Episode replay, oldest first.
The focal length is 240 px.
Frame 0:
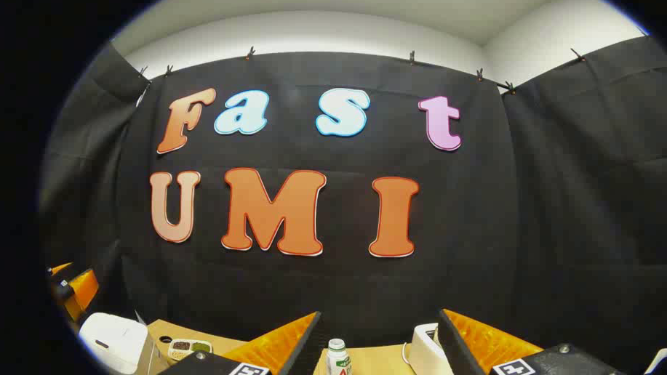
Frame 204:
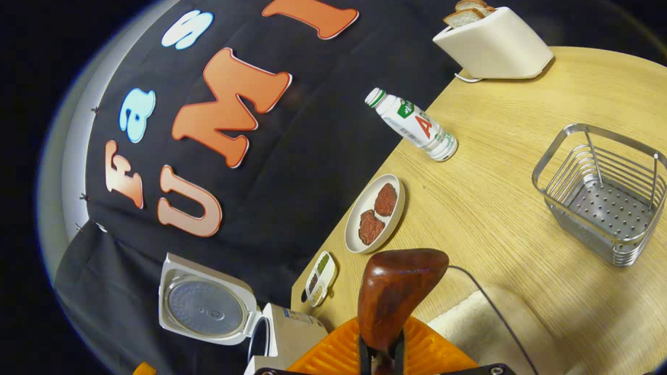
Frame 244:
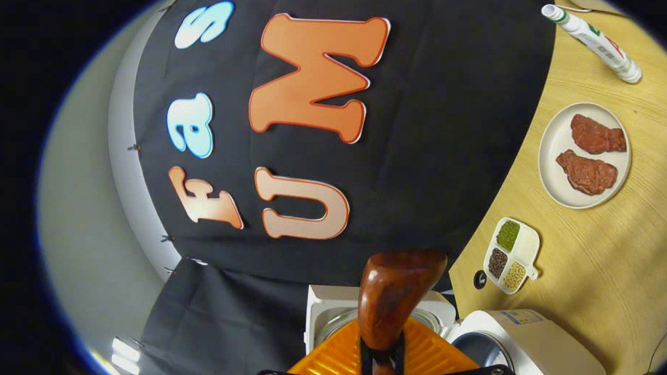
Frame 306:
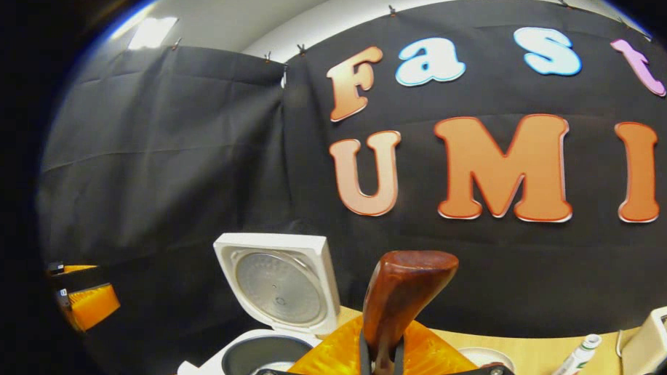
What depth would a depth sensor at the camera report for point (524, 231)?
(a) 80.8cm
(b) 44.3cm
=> (b)
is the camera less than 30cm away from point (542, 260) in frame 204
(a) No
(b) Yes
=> (b)
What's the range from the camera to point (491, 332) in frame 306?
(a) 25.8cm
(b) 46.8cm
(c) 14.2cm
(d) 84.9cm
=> (b)
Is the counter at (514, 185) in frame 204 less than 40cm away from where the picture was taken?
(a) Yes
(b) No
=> (a)
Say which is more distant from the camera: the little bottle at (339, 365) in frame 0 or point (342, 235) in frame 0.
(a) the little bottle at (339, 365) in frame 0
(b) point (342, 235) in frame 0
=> (b)
